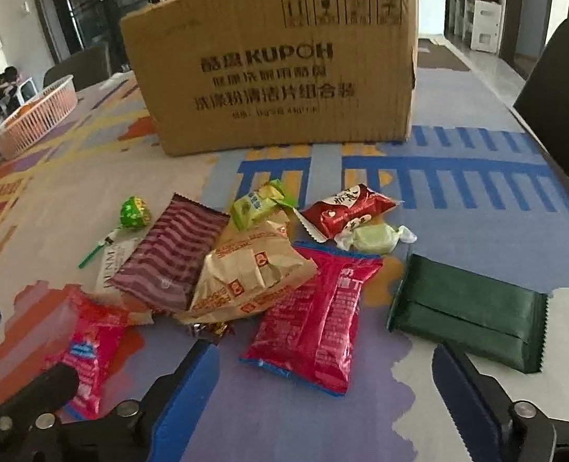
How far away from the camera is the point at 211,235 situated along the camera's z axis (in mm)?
208

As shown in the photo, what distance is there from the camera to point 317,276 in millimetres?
161

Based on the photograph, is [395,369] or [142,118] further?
[142,118]

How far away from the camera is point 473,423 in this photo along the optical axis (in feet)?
0.21

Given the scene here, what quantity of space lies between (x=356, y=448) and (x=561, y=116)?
731mm

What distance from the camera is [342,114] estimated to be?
24.8 centimetres

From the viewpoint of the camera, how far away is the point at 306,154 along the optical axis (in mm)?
269

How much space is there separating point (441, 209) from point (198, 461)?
0.21 m

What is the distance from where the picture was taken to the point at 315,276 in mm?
161

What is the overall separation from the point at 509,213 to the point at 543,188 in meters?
0.06

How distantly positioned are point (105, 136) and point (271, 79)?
30.8 cm

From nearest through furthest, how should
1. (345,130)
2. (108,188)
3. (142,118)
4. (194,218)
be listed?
(194,218) < (345,130) < (108,188) < (142,118)

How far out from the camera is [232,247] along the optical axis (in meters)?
0.15

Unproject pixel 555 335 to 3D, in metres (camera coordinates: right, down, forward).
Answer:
(0.150, 0.057, 0.125)

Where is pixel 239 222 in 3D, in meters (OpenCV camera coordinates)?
(-0.032, -0.006, 0.223)

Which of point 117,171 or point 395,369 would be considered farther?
point 117,171

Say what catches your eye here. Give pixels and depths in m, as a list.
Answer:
- box [275,61]: 0.219 m
- magenta packet [317,317]: 0.147 m
- dark green packet [468,311]: 0.140 m

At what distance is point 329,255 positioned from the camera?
0.18 meters
